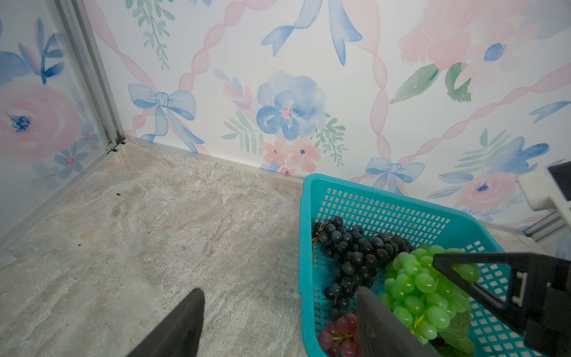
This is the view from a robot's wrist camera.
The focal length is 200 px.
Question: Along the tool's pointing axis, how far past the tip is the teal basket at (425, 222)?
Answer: about 9.9 in

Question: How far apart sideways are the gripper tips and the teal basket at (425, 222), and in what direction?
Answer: right: 11.0 in

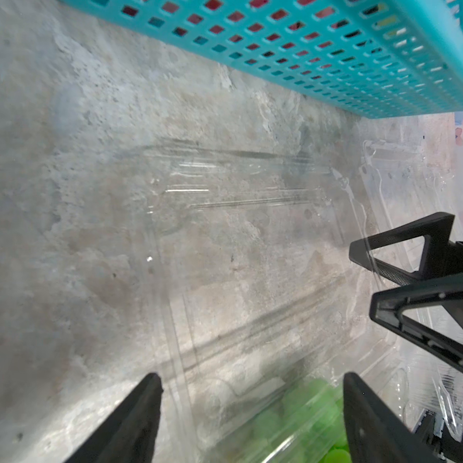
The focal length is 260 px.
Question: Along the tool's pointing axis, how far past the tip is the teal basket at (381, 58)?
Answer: about 3.7 in

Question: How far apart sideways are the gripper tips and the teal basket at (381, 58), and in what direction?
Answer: right: 2.5 in

